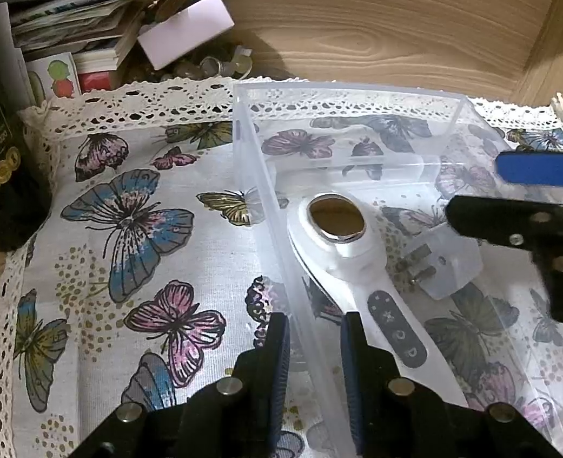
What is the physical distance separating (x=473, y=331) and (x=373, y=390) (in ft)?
0.427

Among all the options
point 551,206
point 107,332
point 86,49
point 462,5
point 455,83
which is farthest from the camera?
point 455,83

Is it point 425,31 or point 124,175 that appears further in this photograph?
point 425,31

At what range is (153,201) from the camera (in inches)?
8.08

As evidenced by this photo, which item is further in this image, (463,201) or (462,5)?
(462,5)

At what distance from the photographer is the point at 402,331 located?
0.143 m

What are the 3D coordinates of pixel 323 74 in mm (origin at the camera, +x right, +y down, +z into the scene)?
(45, -177, 349)

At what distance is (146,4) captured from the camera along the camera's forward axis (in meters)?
0.232

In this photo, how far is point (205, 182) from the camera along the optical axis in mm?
221

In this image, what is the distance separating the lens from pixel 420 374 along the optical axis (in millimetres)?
130

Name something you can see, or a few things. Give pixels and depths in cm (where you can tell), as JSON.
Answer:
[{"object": "butterfly-print cloth", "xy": [127, 226], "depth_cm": 19.1}, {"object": "clear plastic bin", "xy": [263, 193]}, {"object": "white plug adapter", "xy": [446, 263], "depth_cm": 16.5}]

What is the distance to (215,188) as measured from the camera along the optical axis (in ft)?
0.719

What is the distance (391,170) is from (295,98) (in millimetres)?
105

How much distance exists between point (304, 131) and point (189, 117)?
93mm

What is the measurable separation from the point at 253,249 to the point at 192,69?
15.4 centimetres

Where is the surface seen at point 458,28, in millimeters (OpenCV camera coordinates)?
(212, -255, 316)

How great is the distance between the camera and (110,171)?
0.220 meters

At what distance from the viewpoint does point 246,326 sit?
6.33 inches
